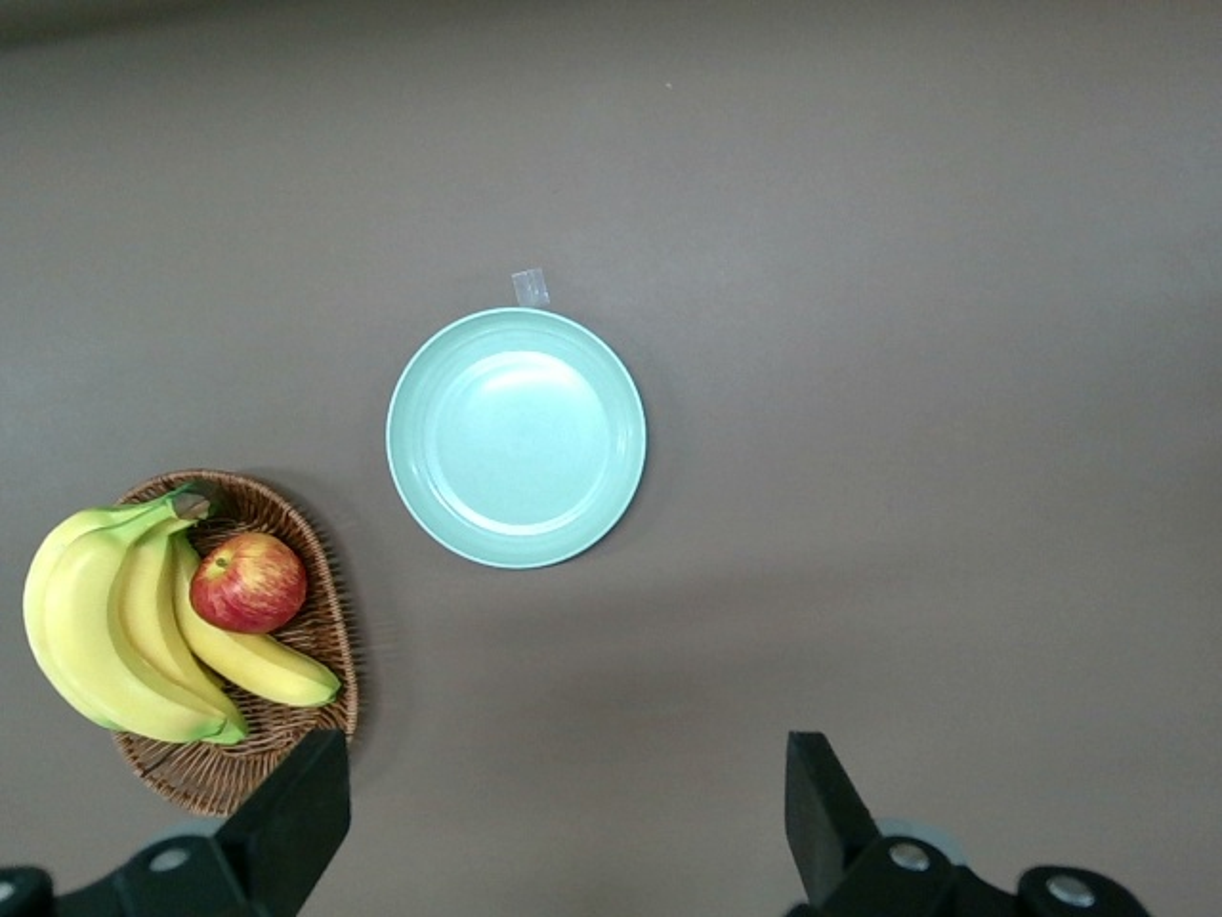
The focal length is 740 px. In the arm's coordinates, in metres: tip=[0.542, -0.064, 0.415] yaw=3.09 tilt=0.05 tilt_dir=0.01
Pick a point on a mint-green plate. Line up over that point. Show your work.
Mint-green plate: at (516, 425)
Spot straight below the gripper: (631, 500)
Gap right in the picture ≈ -0.089 m
Gap up in the picture ≈ 0.057 m
Picture right, in the arm's axes = (cos(yaw), sin(yaw)) = (cos(3.09), sin(3.09)) = (-0.999, 0.052)
Picture up, in the arm's axes = (-sin(yaw), cos(yaw)) = (-0.052, -0.999)
Move = gap right · picture right + gap up · picture up = -0.089 · (-0.999, 0.052) + 0.057 · (-0.052, -0.999) = (0.086, -0.062) m
New position = tip + move = (0.542, -0.064) + (0.086, -0.062) = (0.628, -0.126) m
Length of the move = √(0.086² + (-0.062)²) = 0.106 m
Lined up already (within 0.02 m)? 0.106 ≥ 0.02, so no
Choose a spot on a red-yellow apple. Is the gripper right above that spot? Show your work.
Red-yellow apple: at (249, 587)
Spot straight below the gripper: (631, 500)
Gap right in the picture ≈ -0.272 m
Gap up in the picture ≈ -0.053 m
Picture right, in the arm's axes = (cos(yaw), sin(yaw)) = (cos(3.09), sin(3.09)) = (-0.999, 0.052)
Picture up, in the arm's axes = (-sin(yaw), cos(yaw)) = (-0.052, -0.999)
Move = gap right · picture right + gap up · picture up = -0.272 · (-0.999, 0.052) + (-0.053) · (-0.052, -0.999) = (0.274, 0.039) m
New position = tip + move = (0.542, -0.064) + (0.274, 0.039) = (0.816, -0.025) m
Length of the move = √(0.274² + 0.039²) = 0.277 m
Lined up (within 0.02 m)? 0.277 ≥ 0.02, so no
